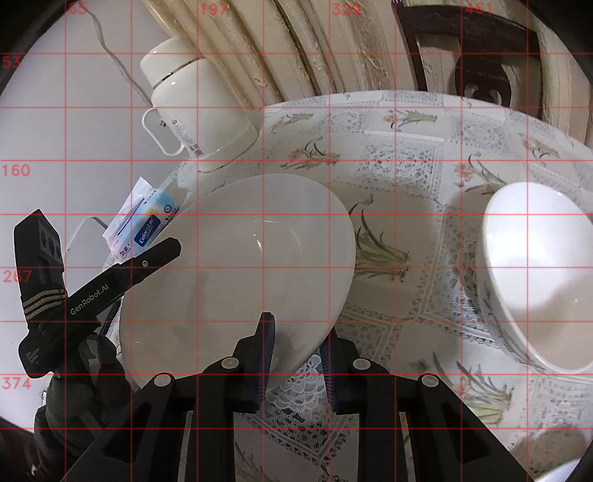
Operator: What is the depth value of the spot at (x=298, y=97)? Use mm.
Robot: 607 millimetres
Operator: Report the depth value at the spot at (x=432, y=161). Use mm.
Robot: 188 millimetres
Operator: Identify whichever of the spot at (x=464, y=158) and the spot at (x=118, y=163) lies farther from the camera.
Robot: the spot at (x=118, y=163)
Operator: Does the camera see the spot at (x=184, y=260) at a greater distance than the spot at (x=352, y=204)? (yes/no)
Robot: yes
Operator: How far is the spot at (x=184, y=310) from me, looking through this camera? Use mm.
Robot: 197 millimetres
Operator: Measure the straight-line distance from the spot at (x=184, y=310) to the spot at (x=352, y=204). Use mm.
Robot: 186 millimetres
